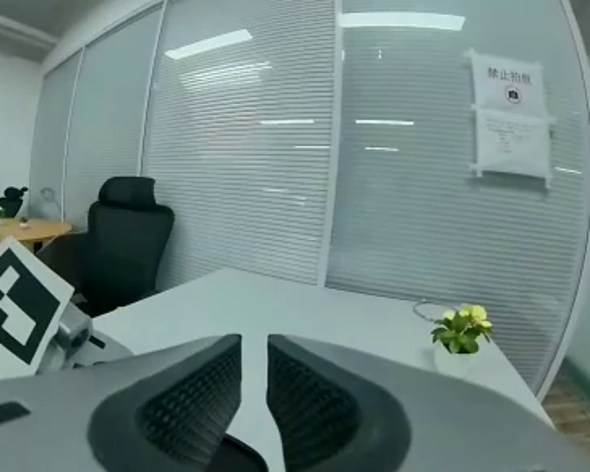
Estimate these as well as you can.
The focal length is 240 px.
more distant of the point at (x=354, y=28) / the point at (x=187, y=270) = The point at (x=187, y=270).
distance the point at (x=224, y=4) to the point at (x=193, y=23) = 21.0 cm.
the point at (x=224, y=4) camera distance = 92.8 cm.
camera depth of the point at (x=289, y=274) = 101.5 cm.
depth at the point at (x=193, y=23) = 98.8 cm.
